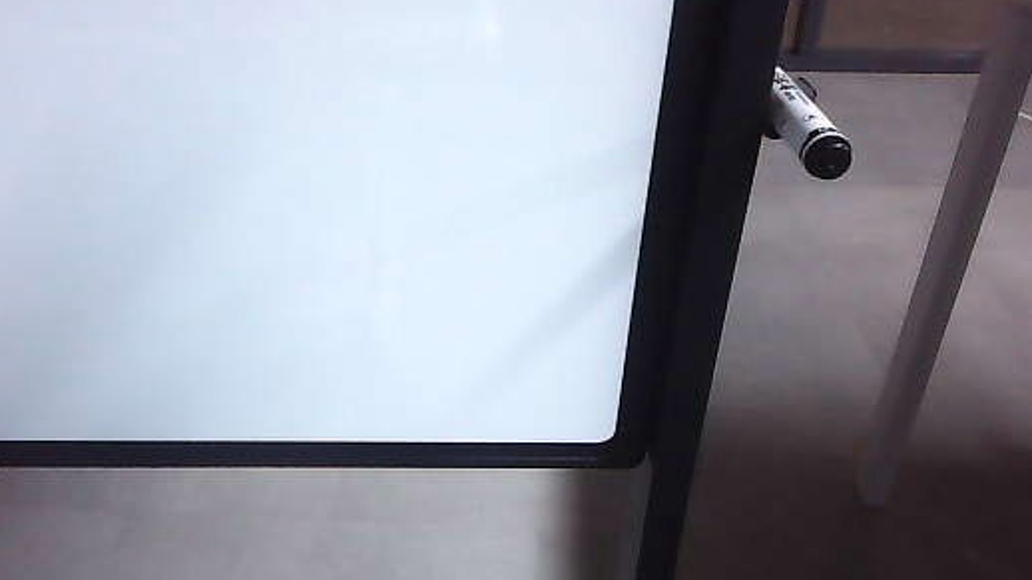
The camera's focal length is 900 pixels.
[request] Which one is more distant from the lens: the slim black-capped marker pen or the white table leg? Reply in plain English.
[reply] The white table leg is further away.
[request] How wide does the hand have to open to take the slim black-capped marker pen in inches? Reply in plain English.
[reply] That'd be about 0.7 inches.
